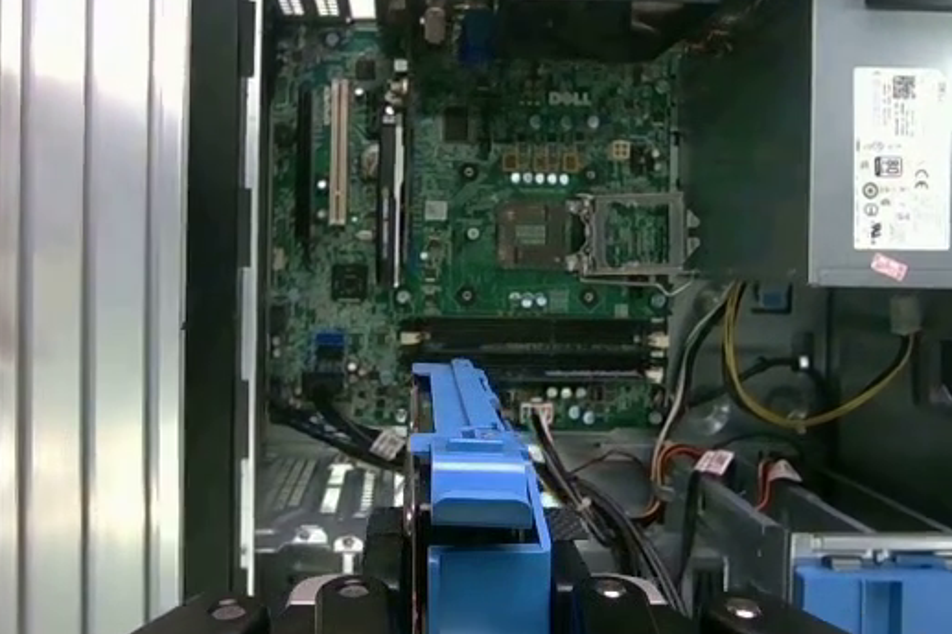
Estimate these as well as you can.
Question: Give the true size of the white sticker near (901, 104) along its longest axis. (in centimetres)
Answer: 7.8 cm

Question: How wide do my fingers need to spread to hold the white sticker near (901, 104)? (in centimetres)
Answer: 4.2 cm

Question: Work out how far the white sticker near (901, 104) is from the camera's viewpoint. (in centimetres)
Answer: 31.0 cm

